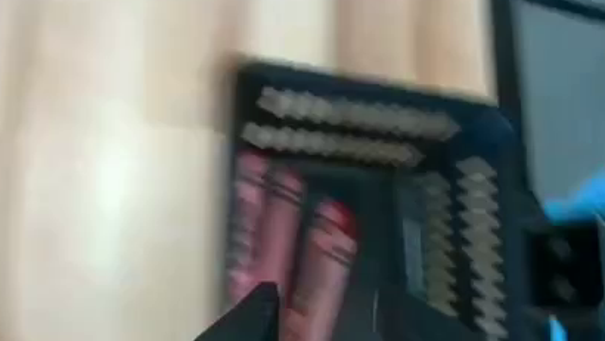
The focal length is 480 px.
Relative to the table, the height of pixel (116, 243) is 0.000m.
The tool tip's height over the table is 0.089m.
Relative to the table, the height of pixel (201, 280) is 0.000m.
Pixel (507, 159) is 0.052m above the table.
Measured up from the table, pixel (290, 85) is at 0.051m.
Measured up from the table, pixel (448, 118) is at 0.046m.
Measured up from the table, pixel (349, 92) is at 0.049m.
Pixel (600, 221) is 0.050m above the table.
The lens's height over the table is 0.191m.
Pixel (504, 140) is 0.052m above the table.
